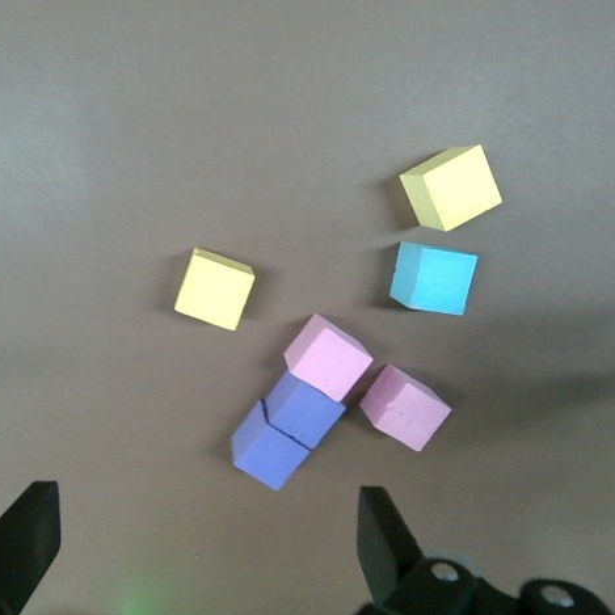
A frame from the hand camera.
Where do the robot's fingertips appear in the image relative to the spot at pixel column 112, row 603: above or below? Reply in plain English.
The robot's fingertips appear above the spot at pixel column 112, row 603 in the image.
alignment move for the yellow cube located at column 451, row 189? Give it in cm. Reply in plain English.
Lining the jaws up with the yellow cube located at column 451, row 189 requires a translation of 20.9 cm to the right and 15.8 cm up.
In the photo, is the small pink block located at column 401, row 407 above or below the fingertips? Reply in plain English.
In the photo, the small pink block located at column 401, row 407 is above the fingertips.
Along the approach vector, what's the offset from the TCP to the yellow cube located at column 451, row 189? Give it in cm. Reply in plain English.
Moving straight along its axis, the tool tip reaches the level of the yellow cube located at column 451, row 189 after 33.0 cm.
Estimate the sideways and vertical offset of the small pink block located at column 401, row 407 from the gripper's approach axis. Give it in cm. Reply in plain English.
The alignment correction needed for the small pink block located at column 401, row 407 in the gripper's own frame is 18.1 cm to the right and 6.3 cm down.
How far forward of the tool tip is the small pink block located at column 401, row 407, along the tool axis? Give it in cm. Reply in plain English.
The along-axis distance from the fingertips to the small pink block located at column 401, row 407 works out to 37.3 cm.
